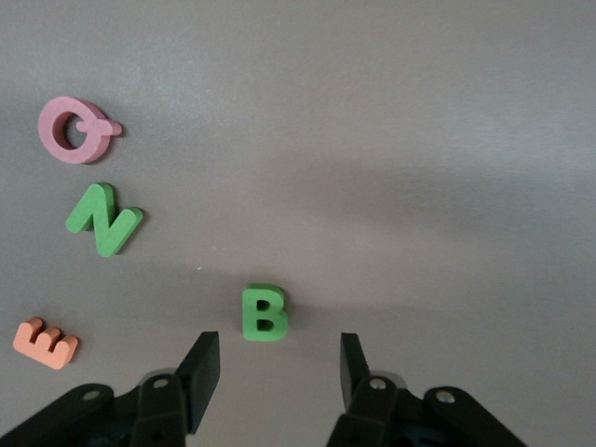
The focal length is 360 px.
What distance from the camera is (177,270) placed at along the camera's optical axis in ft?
0.66

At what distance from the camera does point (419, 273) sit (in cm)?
19.6

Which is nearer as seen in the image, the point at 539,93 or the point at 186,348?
the point at 539,93

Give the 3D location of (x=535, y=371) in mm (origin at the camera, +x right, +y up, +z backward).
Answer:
(135, -83, -207)

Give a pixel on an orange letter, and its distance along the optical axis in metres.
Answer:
(45,341), 0.208 metres

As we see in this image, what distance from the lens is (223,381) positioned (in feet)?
0.71

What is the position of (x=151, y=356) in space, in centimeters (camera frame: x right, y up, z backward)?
(-9.0, -7.7, -21.5)

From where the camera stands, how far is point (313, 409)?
21.9 centimetres

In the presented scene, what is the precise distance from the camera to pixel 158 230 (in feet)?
0.65

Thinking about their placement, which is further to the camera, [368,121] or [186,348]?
[186,348]

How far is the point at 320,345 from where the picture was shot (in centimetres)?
20.9

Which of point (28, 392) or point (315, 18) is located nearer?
point (315, 18)

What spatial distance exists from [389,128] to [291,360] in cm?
14.1

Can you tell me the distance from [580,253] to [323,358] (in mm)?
151

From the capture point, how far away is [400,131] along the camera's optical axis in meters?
0.18

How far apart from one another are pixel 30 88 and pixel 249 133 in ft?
0.38

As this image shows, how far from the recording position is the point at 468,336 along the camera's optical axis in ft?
0.67

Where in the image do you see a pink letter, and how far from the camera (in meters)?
(77, 128), 0.179 meters

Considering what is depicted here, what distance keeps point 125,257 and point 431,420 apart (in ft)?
0.57
